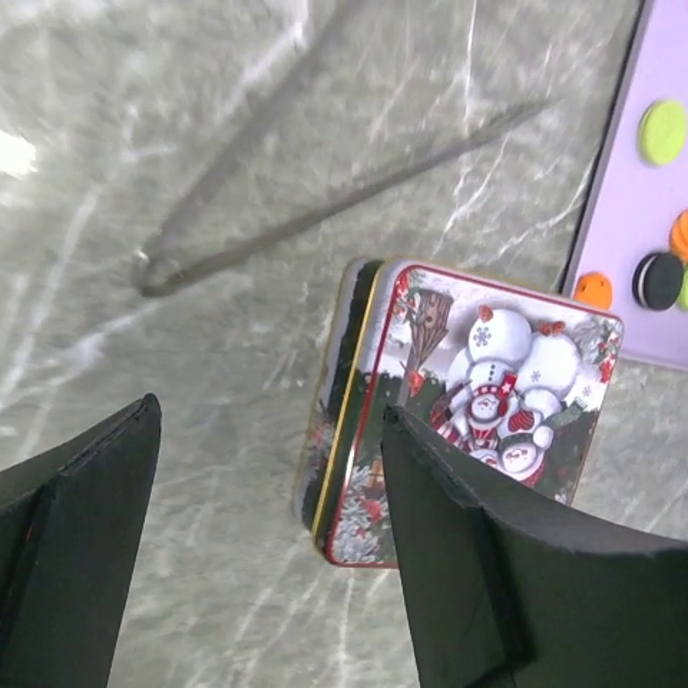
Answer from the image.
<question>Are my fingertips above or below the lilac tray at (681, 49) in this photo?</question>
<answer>below</answer>
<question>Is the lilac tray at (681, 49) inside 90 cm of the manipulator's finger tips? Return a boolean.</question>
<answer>true</answer>
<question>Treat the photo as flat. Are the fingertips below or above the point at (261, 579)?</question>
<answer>above</answer>
